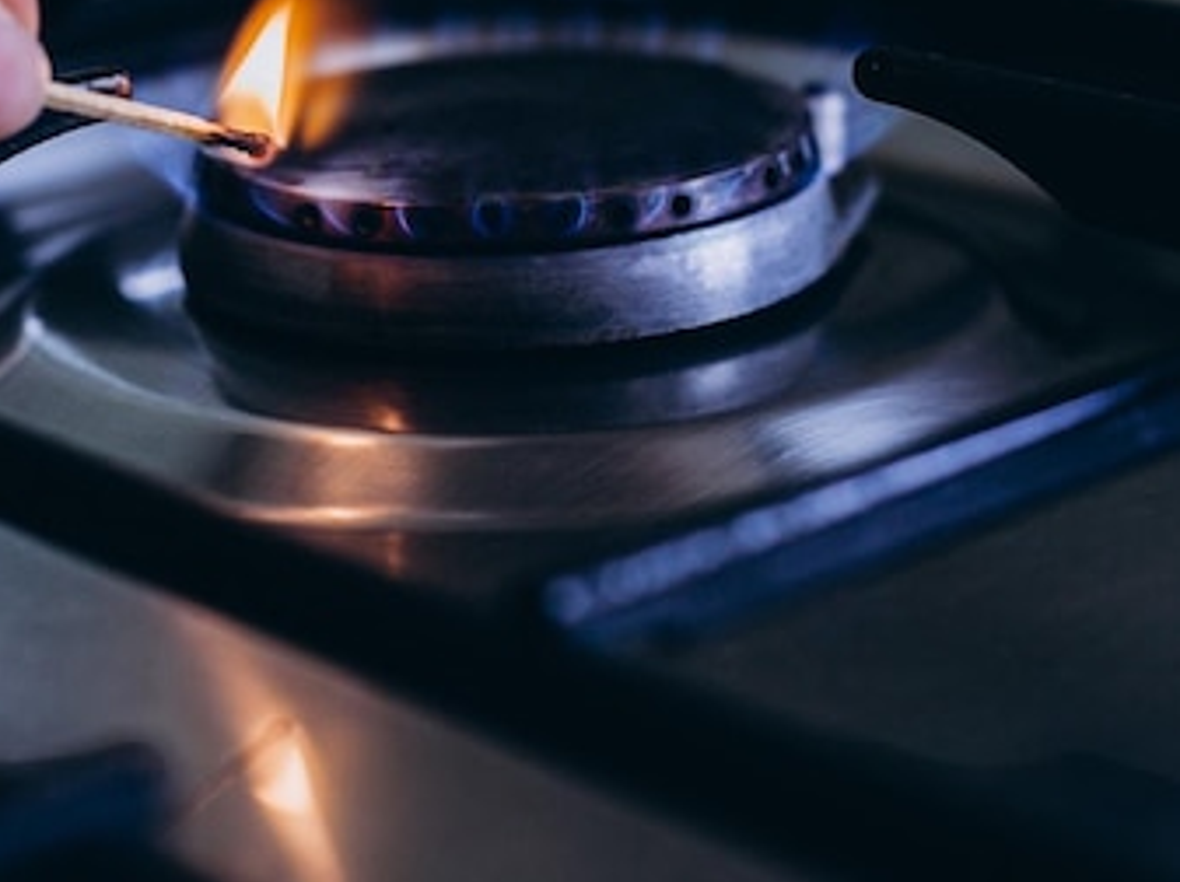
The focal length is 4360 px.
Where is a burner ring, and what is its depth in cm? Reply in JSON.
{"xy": [526, 208], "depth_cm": 51.9}
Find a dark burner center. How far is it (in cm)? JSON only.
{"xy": [523, 155], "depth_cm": 54.3}
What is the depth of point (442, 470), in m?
0.495
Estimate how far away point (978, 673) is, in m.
0.455
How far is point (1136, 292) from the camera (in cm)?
55.9
